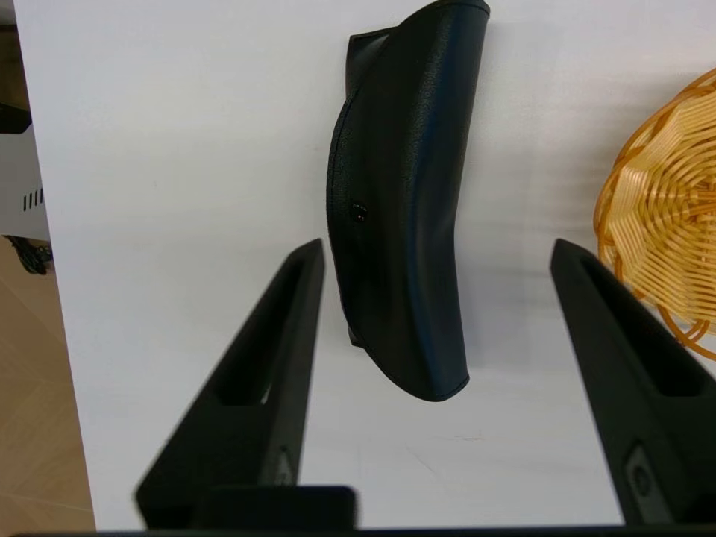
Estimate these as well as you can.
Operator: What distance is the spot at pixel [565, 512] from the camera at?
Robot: 10.4 inches.
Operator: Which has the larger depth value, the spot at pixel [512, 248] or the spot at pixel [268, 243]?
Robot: The spot at pixel [268, 243].
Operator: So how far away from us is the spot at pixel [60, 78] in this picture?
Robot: 11.9 inches.
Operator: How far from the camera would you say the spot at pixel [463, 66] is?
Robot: 7.8 inches.
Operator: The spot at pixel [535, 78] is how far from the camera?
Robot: 8.8 inches.
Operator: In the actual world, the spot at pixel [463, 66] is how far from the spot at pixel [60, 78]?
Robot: 9.6 inches.
